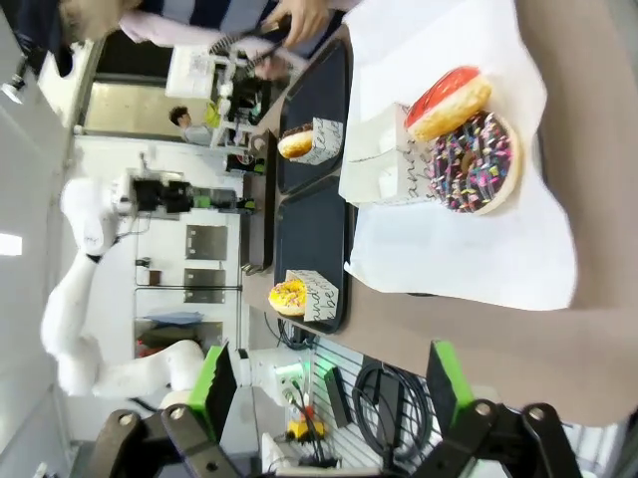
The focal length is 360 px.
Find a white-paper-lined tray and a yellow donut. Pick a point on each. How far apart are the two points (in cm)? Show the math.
White-paper-lined tray: at (510, 256), depth ~ 26.6 cm
Yellow donut: at (286, 298), depth ~ 59.5 cm
Difference across the image ~ 22.5 cm
Depth difference = 59.5 - 26.6 = 32.9 cm
Straight-line distance = sqrt(difference across the image**2 + depth difference**2) = sqrt(22.5**2 + 32.9**2) = 39.9 cm
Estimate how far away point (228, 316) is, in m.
4.335
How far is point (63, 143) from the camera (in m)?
3.372
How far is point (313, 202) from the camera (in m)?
0.687
